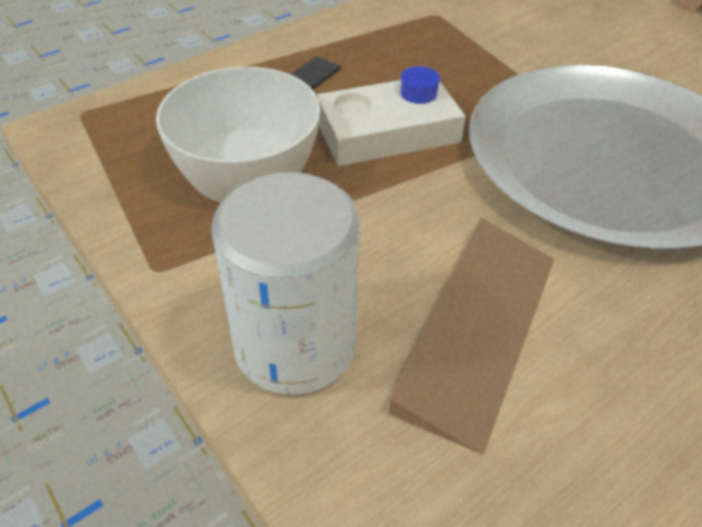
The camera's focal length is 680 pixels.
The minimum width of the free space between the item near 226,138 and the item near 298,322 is 0.08 metres.
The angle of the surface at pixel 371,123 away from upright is 90°.
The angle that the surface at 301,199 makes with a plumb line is 90°.
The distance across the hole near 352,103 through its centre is 0.03 metres.
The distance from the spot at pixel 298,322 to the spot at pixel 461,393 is 0.11 metres.
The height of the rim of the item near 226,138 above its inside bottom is 0.05 metres.
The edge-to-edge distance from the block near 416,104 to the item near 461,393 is 0.10 metres.
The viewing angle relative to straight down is 42°.
